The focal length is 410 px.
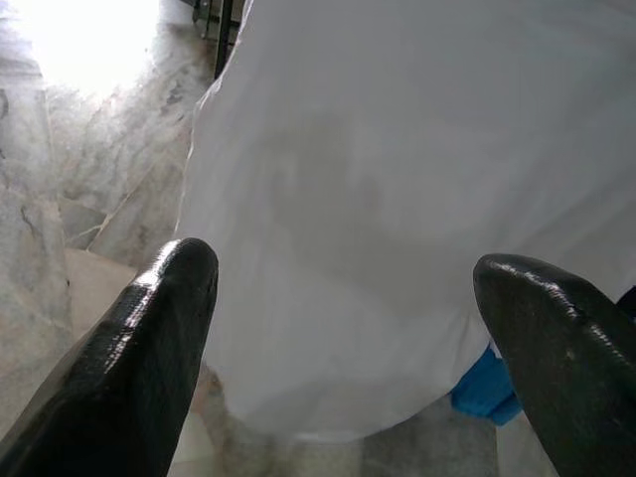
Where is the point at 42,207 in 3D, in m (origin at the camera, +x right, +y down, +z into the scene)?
(-0.564, -0.064, 0.809)

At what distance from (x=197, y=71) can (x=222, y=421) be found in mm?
1019

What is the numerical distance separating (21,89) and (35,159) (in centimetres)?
22.5

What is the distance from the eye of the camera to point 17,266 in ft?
2.389

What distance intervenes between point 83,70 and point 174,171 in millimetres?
404

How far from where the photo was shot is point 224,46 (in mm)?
788

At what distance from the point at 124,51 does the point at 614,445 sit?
1.398 m

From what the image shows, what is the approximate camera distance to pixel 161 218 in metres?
0.893

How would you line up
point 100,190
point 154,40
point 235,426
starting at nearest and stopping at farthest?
point 235,426 → point 100,190 → point 154,40

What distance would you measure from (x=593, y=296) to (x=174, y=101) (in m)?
1.215

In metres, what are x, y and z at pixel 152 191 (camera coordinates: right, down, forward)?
(-0.390, -0.109, 0.925)

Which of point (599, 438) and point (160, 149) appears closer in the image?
point (599, 438)

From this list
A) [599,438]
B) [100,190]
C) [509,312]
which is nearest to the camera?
[599,438]

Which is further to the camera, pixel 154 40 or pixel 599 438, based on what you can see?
pixel 154 40

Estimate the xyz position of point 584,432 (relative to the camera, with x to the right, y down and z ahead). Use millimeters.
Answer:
(42, 31, 65)

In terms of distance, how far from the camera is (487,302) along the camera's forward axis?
0.097m

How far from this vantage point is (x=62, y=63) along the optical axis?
105.2 centimetres

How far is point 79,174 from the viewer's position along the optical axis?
881mm

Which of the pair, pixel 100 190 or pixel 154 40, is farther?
pixel 154 40

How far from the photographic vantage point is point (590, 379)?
0.063 m

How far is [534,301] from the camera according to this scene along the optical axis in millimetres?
80

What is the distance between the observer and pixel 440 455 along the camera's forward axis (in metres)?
0.834

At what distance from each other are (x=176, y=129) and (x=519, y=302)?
1.113m
